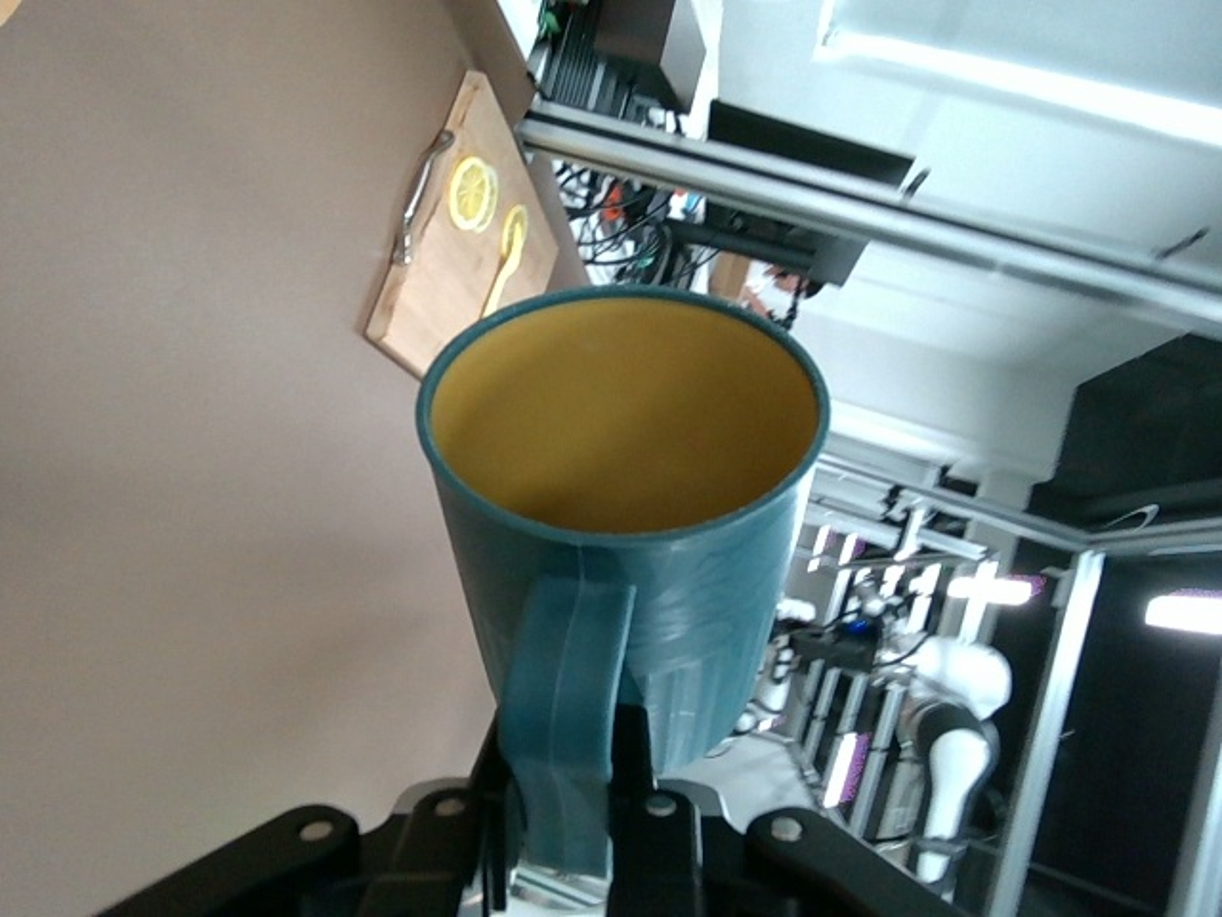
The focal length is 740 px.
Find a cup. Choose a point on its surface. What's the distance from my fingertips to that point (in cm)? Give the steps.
Where the fingertips would meet: at (570, 746), depth ≈ 16.4 cm
Cup: at (621, 438), depth ≈ 19.3 cm
Forward = object depth - fingertip depth = 19.3 - 16.4 = 2.9 cm
Right of the fingertips ≈ 1.2 cm
Down from the fingertips ≈ -7.0 cm
Straight-line distance = √(forward² + right² + down²) = √(2.9² + 1.2² + (-7.0)²) = 7.7 cm
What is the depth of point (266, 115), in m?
0.402
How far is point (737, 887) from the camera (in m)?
0.106
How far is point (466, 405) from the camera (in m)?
0.164
